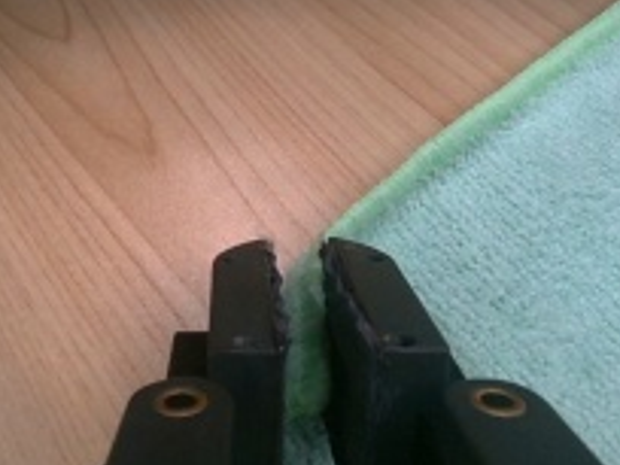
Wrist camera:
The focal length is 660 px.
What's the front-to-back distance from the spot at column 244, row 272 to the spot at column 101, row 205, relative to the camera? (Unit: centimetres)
3.6 cm
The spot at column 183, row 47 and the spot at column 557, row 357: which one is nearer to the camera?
The spot at column 557, row 357
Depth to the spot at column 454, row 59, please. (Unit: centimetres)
15.7 cm
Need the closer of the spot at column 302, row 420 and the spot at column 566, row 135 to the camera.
The spot at column 302, row 420
